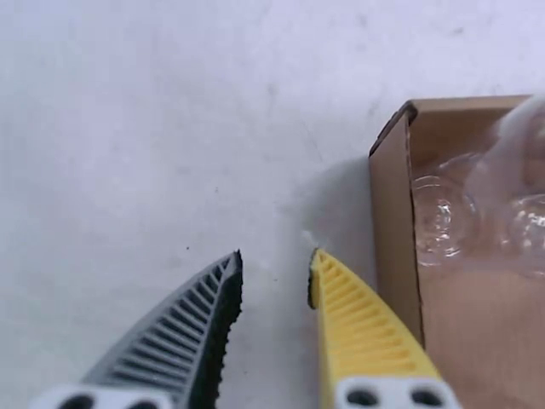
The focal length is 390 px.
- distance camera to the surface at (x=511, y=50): 170 mm
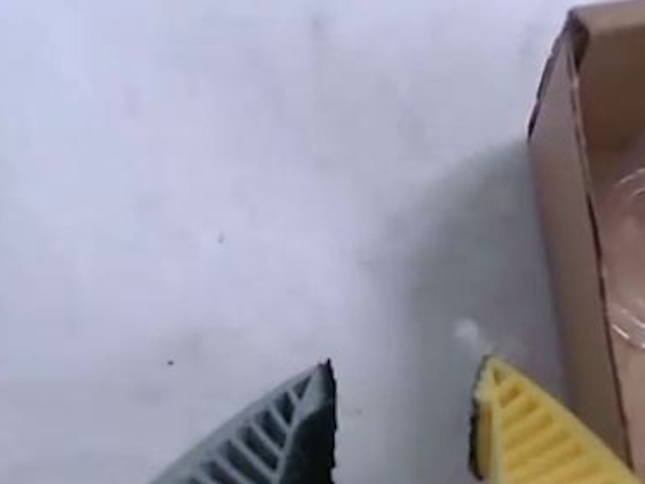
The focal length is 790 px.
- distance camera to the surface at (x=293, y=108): 159 mm
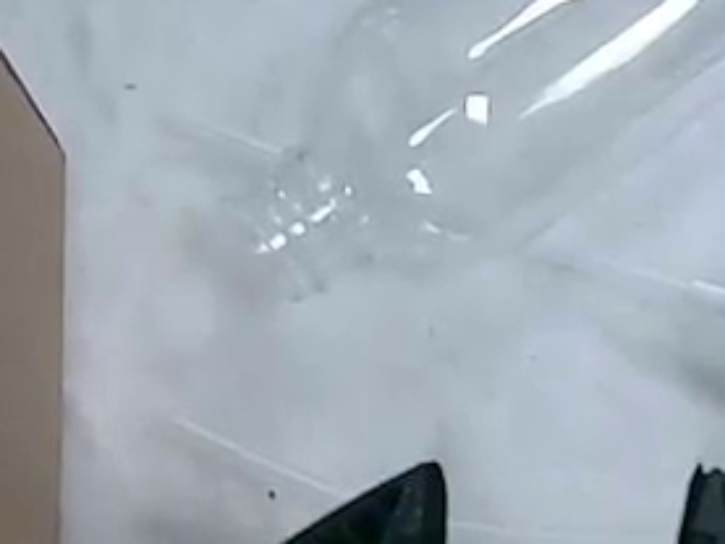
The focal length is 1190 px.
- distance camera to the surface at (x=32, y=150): 193 mm
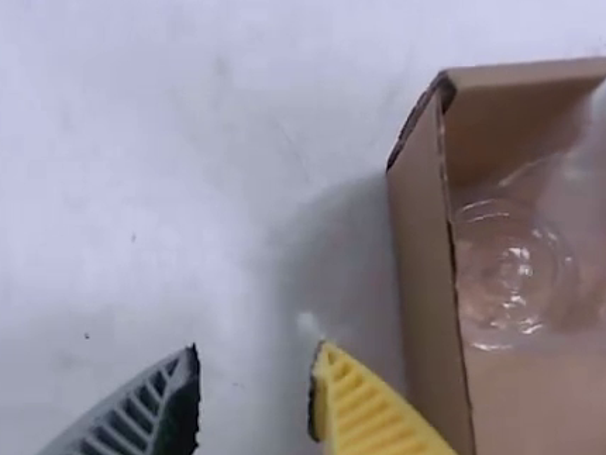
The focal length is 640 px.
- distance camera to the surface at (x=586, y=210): 161 mm
